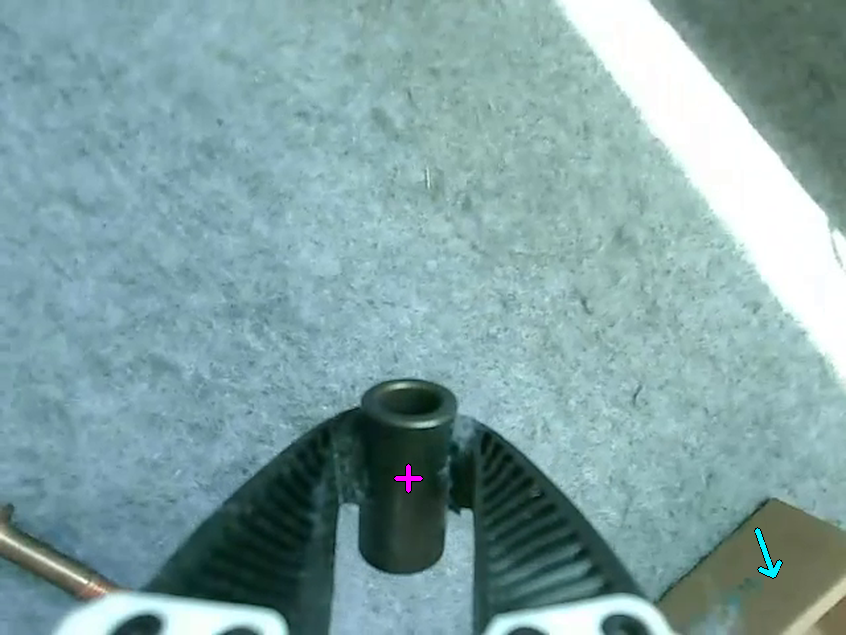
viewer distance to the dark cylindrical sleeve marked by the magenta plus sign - 11cm
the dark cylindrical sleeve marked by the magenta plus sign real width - 2cm
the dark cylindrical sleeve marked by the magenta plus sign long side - 4cm
